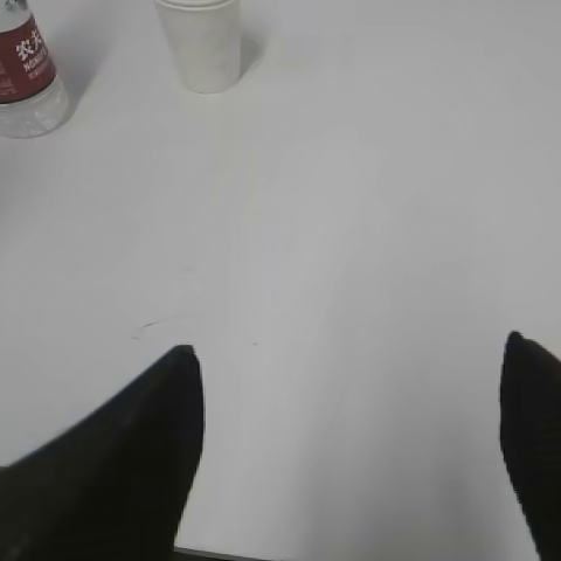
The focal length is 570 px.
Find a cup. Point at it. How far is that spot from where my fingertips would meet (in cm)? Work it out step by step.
Where the fingertips would meet: pixel (352, 379), depth ≈ 12.1 cm
Cup: pixel (203, 44), depth ≈ 46.0 cm
Ahead = object depth − fingertip depth = 46.0 − 12.1 = 33.9 cm
Right of the fingertips ≈ -12.2 cm
Down from the fingertips ≈ -19.6 cm
Straight-line distance = √(ahead² + right² + down²) = √(33.9² + (-12.2)² + (-19.6)²) = 41.0 cm
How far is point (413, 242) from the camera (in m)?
0.423
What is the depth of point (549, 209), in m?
0.449
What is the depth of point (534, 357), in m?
0.110
